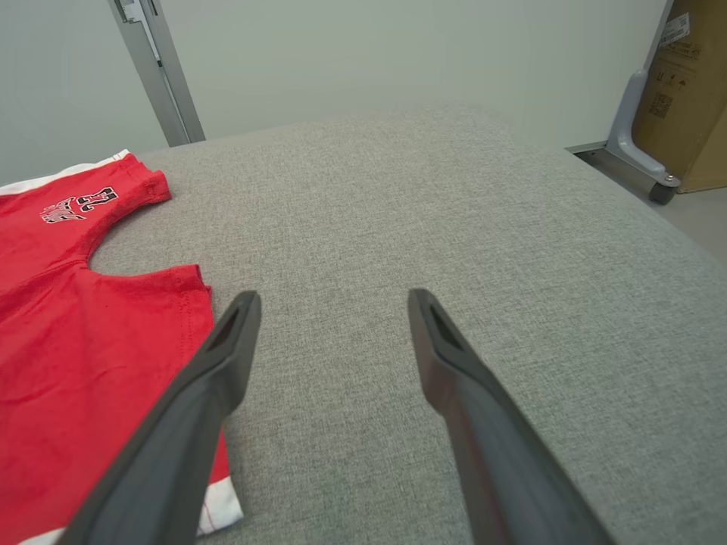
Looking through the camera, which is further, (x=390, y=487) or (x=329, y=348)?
(x=329, y=348)

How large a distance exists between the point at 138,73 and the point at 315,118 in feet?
0.976

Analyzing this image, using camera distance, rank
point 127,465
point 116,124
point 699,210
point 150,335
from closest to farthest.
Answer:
point 127,465 → point 150,335 → point 116,124 → point 699,210

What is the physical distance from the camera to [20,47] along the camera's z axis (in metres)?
0.468

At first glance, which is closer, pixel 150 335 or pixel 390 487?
pixel 390 487

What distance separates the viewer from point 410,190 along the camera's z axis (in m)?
0.286

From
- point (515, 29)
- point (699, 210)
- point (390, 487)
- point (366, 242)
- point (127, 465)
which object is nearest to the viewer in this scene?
point (127, 465)

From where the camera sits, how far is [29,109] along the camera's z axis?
20.44 inches

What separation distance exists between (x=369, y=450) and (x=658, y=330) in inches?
6.30

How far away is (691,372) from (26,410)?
1.040ft

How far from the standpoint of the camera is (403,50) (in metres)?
0.651

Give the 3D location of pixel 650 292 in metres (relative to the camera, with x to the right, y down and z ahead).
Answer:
(0.157, 0.011, 0.221)

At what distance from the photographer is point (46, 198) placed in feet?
0.937

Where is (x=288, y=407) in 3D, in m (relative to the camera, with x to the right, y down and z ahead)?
(-0.034, 0.062, 0.170)

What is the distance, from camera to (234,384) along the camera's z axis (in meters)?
0.083

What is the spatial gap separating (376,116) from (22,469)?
40.3 centimetres

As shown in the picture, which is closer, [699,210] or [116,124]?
[116,124]

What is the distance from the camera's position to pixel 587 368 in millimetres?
188

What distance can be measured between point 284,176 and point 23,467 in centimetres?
24.4

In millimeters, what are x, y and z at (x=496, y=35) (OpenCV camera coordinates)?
(237, -426, 690)

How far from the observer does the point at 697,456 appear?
0.166m

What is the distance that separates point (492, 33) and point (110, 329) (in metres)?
0.770

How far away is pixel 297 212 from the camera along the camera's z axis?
266 mm
